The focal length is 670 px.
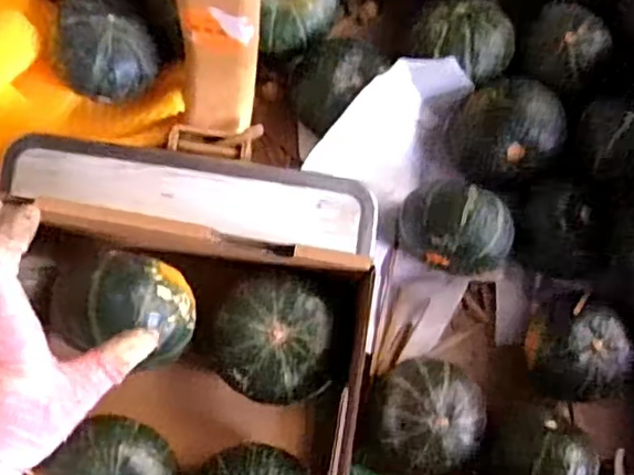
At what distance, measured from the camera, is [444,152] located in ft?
2.06

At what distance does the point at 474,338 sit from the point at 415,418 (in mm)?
118

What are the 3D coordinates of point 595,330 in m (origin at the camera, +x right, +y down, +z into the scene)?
(0.239, 0.082, 0.569)

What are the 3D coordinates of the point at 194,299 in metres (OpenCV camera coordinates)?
(-0.084, 0.045, 0.465)

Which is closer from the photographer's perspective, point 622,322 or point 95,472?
point 95,472

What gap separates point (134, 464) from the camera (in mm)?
448

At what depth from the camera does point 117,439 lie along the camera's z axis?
17.76 inches

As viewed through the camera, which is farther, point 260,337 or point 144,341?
point 260,337

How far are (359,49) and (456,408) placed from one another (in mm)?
319

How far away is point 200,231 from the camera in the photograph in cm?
45.3

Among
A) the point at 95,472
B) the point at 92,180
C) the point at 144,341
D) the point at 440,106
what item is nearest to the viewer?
the point at 144,341

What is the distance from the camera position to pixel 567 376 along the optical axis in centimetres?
57.5

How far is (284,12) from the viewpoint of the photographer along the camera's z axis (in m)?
0.61

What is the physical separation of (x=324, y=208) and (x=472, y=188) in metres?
0.12

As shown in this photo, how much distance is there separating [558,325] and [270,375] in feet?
0.90

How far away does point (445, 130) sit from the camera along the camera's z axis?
0.62 metres

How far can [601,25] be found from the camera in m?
0.61

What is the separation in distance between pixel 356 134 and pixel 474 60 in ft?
0.38

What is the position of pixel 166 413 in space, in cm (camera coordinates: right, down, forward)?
(-11.7, 13.8, 51.2)

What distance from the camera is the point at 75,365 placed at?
14.48 inches

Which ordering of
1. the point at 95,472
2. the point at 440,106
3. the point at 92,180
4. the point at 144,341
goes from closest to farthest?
the point at 144,341
the point at 95,472
the point at 92,180
the point at 440,106

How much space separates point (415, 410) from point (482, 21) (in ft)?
1.09

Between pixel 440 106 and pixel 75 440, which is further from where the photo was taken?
pixel 440 106
